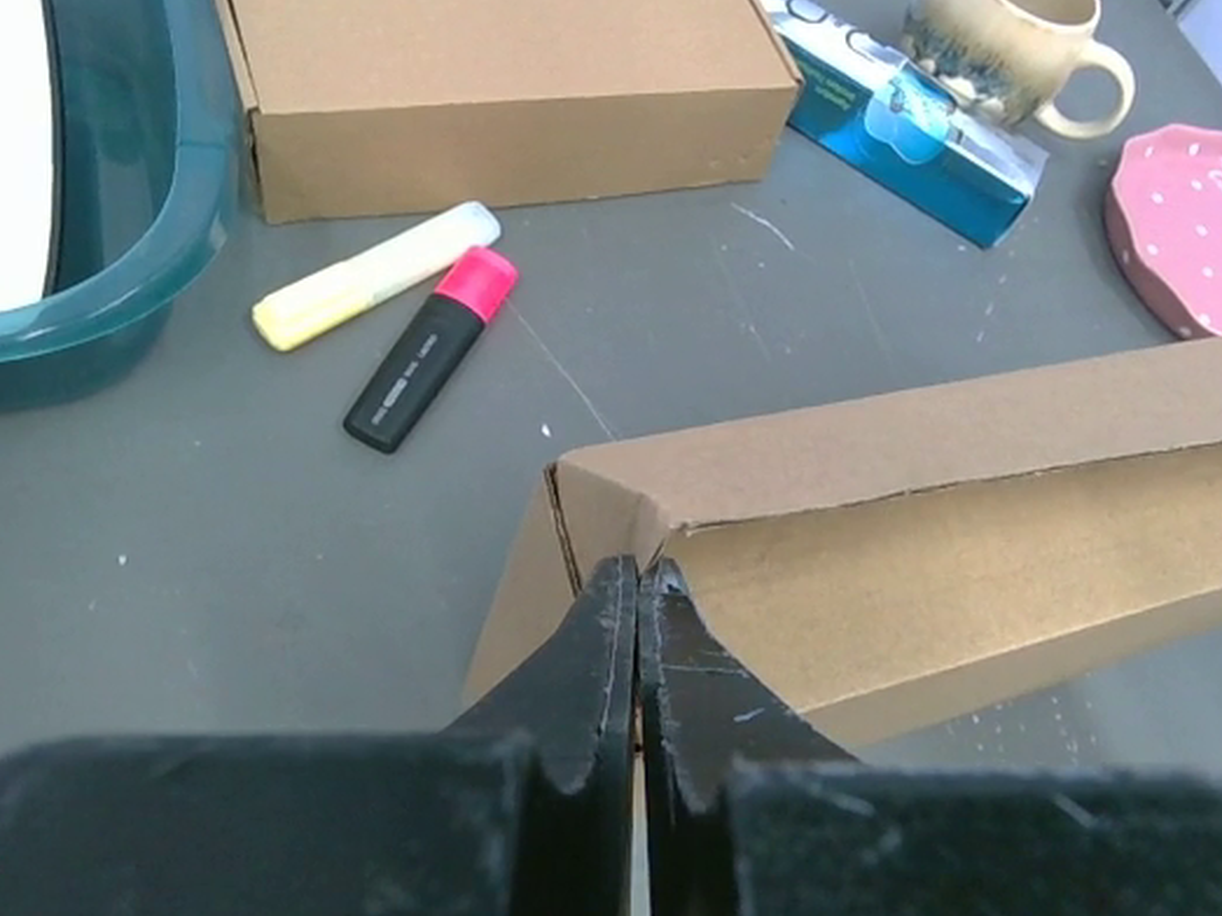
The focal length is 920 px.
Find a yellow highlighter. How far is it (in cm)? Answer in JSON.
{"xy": [379, 274], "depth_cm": 39.2}
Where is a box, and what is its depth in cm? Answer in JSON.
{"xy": [524, 52], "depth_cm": 40.8}
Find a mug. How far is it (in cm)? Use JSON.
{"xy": [1003, 19], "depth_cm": 48.5}
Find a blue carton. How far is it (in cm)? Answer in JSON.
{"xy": [872, 110], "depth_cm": 50.5}
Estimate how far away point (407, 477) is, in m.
0.368
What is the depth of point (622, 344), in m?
0.426
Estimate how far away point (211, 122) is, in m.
0.320
